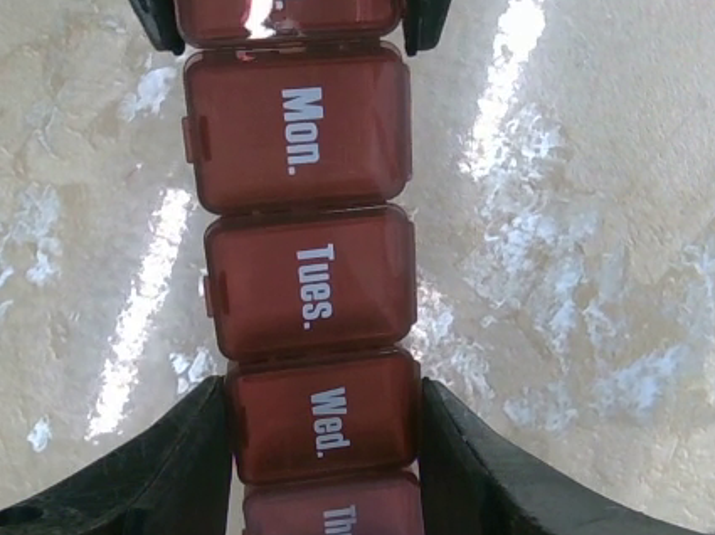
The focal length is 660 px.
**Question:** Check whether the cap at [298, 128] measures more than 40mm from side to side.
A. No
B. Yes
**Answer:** A. No

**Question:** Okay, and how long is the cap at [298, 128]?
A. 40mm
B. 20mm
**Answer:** A. 40mm

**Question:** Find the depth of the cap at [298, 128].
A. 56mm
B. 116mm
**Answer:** B. 116mm

